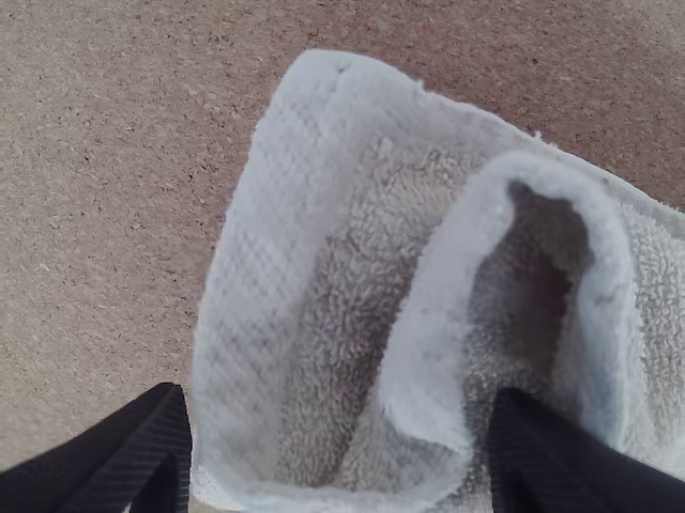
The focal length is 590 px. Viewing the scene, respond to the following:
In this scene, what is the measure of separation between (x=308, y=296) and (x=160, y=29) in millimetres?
67

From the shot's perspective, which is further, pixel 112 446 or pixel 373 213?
pixel 373 213

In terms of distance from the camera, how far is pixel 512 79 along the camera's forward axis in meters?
0.128

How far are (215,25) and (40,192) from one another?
0.185 feet

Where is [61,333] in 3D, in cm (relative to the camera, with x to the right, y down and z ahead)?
(-7.0, 1.5, 12.6)

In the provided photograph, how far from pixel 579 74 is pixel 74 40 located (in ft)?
0.399

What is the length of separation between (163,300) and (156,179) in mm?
27

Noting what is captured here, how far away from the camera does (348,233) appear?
0.112 m

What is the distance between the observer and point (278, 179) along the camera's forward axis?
0.111 meters

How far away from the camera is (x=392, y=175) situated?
11.3cm

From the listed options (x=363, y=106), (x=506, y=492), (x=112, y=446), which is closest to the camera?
(x=112, y=446)

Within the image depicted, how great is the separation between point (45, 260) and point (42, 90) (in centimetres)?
4.1

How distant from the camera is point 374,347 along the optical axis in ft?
0.377

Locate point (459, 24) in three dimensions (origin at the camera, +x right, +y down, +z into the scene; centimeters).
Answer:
(2.5, -5.7, 12.4)

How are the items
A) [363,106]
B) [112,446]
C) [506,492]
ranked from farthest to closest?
[363,106] → [506,492] → [112,446]

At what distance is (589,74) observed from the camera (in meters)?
0.128

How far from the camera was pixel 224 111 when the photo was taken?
11.8 centimetres

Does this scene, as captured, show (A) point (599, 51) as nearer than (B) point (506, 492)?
No

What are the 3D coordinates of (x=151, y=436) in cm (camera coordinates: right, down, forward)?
(-2.9, 2.4, 7.8)

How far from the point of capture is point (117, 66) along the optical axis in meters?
0.114

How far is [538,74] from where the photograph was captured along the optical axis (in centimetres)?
12.8

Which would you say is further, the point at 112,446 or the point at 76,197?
the point at 76,197

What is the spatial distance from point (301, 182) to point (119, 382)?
0.216 feet
